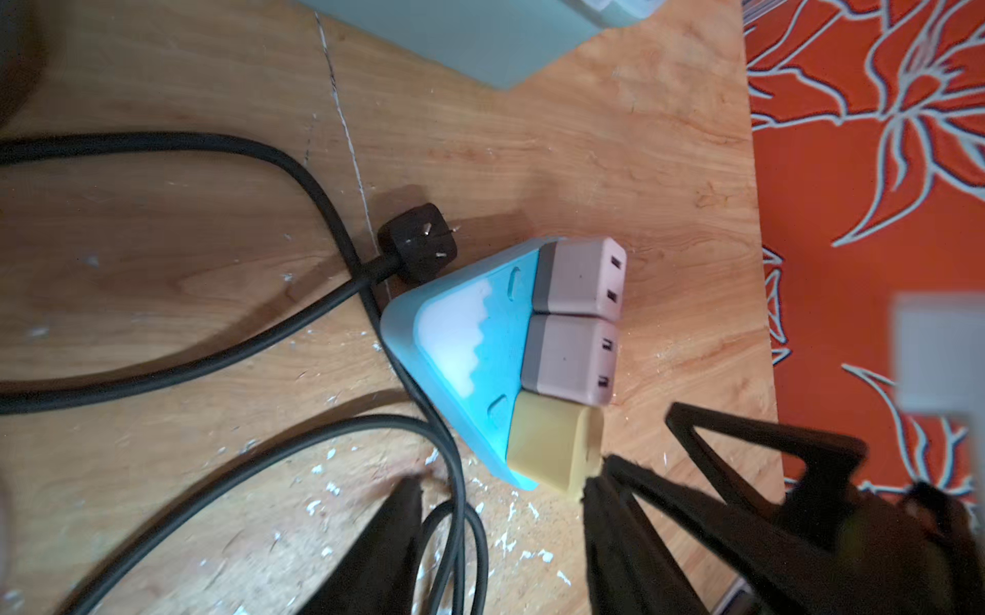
Follow the gripper's pointing line: does it get within 1.3 inches of the blue socket block at (453, 327)? Yes or no?
Yes
For alignment with the plug at (569, 353), would you move the gripper left or right?
Right
Give me the depth of the blue socket block at (453, 327).
6.6 inches
How far to go forward till I'm level with the plug at (569, 353)?
3.5 inches
